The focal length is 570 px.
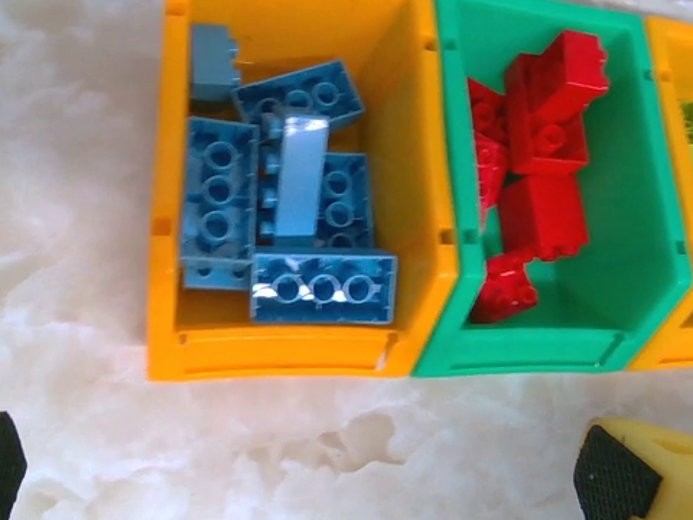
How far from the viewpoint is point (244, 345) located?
0.773 feet

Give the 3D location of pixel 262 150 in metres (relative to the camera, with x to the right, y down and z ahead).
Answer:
(-0.039, -0.050, 0.257)

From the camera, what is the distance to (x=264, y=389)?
0.28 meters

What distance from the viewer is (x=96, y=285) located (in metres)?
0.26

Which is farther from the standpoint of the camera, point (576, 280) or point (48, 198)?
point (576, 280)

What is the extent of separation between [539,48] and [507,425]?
0.669ft

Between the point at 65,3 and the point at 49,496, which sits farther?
the point at 65,3

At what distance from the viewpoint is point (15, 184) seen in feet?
0.83

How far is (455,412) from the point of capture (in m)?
0.31

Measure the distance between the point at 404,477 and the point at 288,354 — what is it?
10.1 centimetres

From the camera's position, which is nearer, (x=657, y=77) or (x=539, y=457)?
(x=657, y=77)

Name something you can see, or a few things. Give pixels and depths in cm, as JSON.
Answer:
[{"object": "light blue bricks", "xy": [272, 210], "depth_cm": 26.1}, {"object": "red bricks", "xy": [547, 159], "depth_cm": 30.0}]

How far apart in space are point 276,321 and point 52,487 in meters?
0.12

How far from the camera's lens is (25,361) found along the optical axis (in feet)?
0.80

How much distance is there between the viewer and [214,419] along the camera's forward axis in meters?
0.27

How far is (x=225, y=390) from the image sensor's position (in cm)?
27.2

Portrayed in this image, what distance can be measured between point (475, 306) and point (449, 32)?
0.450ft

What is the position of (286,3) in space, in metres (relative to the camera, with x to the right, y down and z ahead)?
(-0.027, -0.118, 0.254)
